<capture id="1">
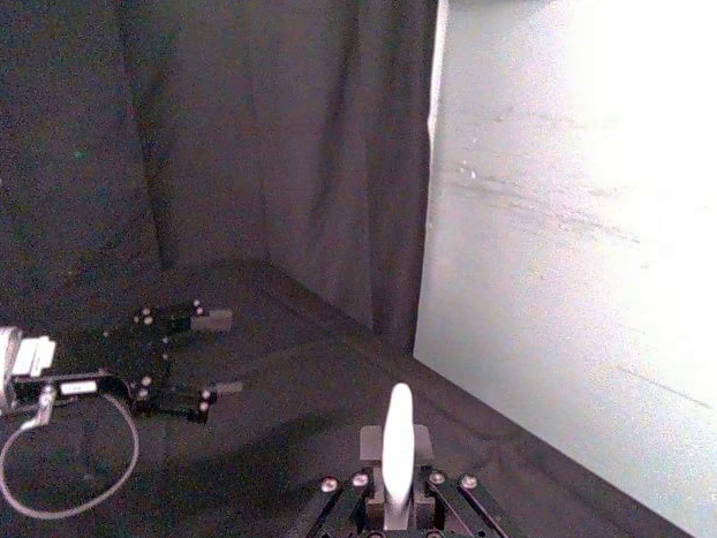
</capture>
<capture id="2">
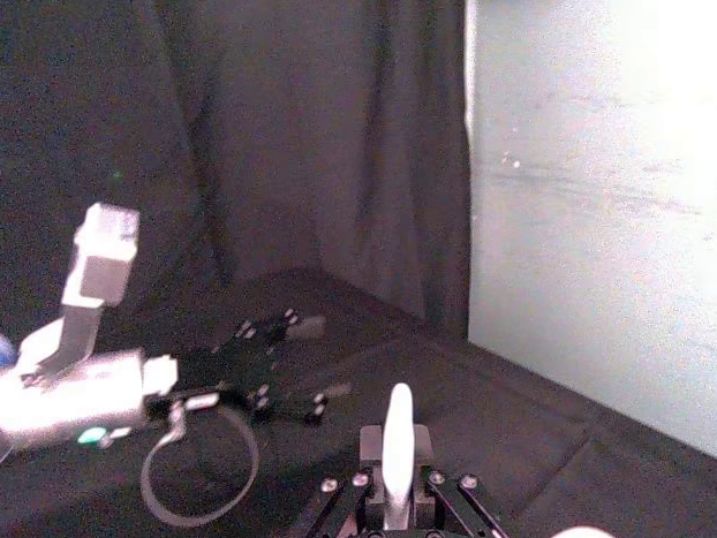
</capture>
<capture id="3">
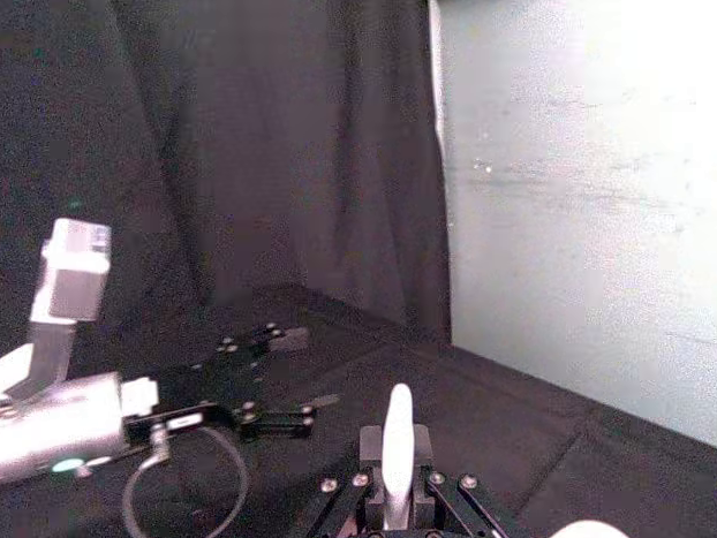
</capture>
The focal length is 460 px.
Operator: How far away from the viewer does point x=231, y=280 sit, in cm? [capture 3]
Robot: About 81 cm
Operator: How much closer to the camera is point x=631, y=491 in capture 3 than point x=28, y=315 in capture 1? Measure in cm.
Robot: 28 cm
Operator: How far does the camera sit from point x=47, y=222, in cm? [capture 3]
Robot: About 63 cm
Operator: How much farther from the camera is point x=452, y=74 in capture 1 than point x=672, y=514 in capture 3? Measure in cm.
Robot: 45 cm
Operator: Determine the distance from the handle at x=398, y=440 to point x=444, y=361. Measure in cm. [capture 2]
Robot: About 43 cm
